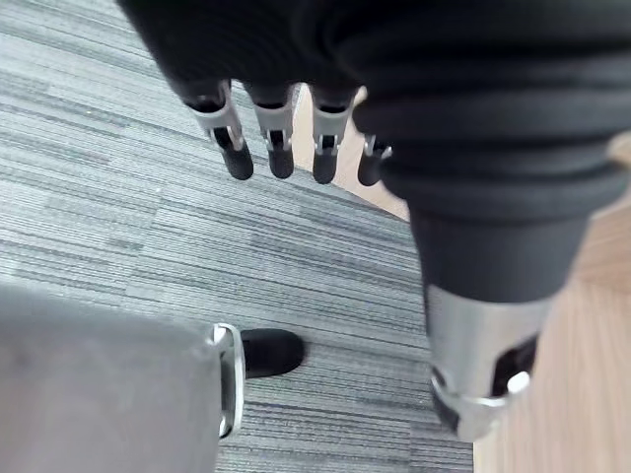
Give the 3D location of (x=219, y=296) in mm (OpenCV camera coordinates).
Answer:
(-160, 80, 456)

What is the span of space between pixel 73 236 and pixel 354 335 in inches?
17.67

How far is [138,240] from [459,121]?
50.7 centimetres

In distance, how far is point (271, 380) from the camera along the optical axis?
0.440m

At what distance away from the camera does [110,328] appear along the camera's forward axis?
131 mm

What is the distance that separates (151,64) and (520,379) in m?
0.717

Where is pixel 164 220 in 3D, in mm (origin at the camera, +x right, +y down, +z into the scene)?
(-252, -38, 471)

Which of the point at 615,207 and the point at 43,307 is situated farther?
the point at 615,207

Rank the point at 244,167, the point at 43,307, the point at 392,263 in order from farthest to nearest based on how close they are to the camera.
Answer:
the point at 392,263, the point at 244,167, the point at 43,307

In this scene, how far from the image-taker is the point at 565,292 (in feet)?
1.832

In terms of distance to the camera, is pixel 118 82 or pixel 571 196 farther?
pixel 118 82

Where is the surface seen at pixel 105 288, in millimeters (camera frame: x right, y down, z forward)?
(-306, 62, 420)

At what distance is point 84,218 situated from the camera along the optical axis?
442 millimetres

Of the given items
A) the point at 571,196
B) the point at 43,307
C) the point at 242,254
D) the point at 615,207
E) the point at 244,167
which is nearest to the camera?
the point at 571,196

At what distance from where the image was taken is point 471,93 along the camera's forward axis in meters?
0.041

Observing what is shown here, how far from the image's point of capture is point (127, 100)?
524 millimetres

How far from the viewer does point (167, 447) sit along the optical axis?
123mm

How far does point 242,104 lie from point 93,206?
0.312m

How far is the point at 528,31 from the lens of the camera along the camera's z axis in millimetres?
36

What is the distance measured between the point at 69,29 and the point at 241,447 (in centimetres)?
77.2

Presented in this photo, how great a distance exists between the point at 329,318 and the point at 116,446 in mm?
399

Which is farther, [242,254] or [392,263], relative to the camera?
[392,263]

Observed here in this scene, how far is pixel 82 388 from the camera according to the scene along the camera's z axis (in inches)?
4.12
